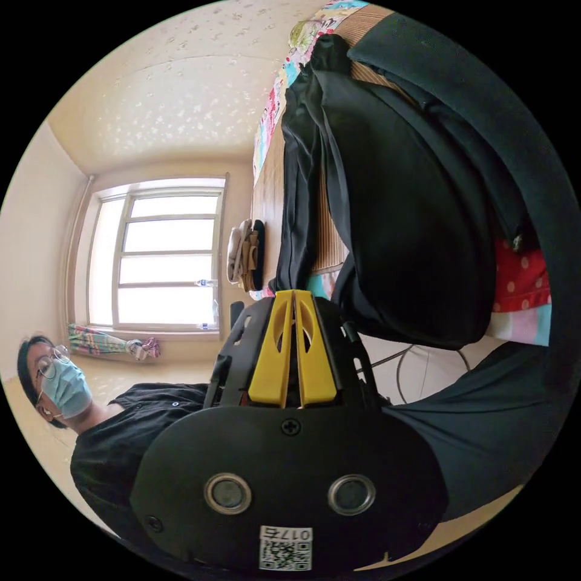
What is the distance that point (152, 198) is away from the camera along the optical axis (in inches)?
68.98

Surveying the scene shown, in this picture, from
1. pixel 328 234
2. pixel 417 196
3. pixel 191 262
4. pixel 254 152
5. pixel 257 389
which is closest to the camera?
pixel 257 389

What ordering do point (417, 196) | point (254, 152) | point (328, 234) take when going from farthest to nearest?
point (254, 152) → point (328, 234) → point (417, 196)

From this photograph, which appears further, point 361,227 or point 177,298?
point 177,298

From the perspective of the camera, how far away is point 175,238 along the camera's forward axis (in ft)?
6.186

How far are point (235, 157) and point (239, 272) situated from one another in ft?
6.458

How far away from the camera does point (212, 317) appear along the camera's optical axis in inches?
78.87

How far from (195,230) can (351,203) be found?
237.5 centimetres

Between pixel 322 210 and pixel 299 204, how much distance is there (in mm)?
107

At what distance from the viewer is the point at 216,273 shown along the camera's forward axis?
193.2 cm

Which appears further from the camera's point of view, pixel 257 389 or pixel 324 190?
pixel 324 190

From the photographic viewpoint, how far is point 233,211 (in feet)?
6.154

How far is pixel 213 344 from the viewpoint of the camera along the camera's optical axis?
1.891 meters

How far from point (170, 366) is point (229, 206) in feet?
6.869

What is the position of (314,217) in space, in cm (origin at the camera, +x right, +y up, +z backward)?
(5.5, 17.8, -35.7)

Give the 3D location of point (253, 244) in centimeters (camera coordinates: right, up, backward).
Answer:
(-20.1, 28.2, -88.8)

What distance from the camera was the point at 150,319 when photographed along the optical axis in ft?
5.824

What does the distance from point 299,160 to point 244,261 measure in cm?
61.1

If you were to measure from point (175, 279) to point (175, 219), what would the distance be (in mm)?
836

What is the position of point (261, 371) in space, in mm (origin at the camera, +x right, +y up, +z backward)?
(-12, -32, -68)

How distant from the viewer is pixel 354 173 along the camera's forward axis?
0.496ft

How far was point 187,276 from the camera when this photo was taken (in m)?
1.935

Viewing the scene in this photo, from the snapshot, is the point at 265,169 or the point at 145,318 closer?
the point at 265,169
